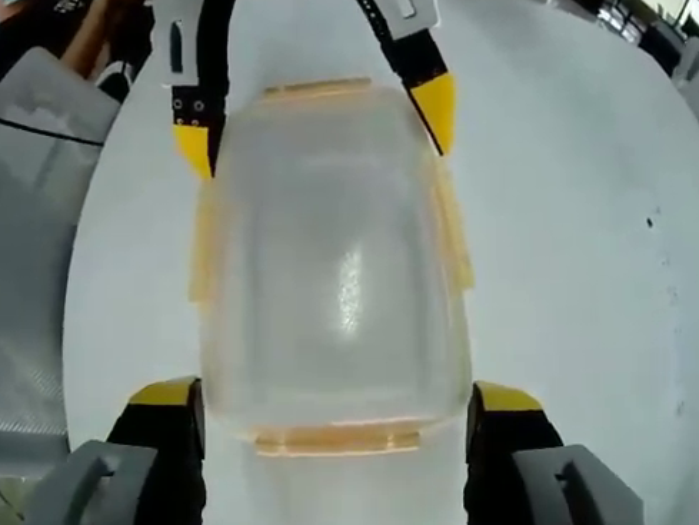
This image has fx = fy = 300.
[INFO] depth of point (432, 52) (millimetres): 104
[INFO] point (165, 133) vs point (392, 56) nearer: point (392, 56)
[INFO] distance between point (165, 133) and point (362, 252) (millimetres): 238
[INFO] depth of point (362, 252) (millimetres): 170
[INFO] Distance (point (216, 329), point (565, 285)) (millimetres): 243
[INFO] sensor-to-point (565, 285) distance (millimetres): 190
[INFO] point (117, 148) depth (from camera) (millimetres): 244
